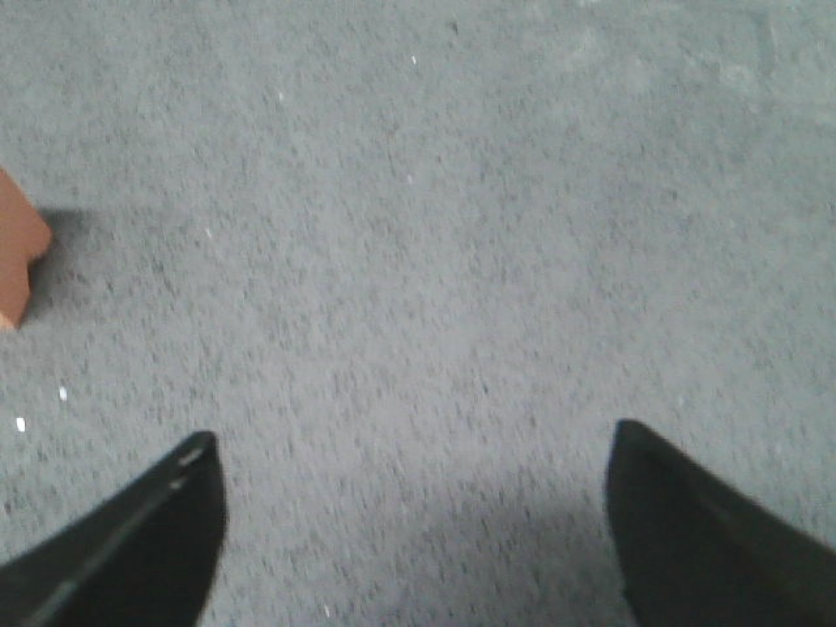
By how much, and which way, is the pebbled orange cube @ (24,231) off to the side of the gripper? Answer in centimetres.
left 20.4 centimetres
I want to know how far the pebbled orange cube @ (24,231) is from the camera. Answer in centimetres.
about 33.3 centimetres
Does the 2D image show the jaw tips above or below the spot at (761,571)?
above
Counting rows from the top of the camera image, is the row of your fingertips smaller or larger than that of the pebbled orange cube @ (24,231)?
larger
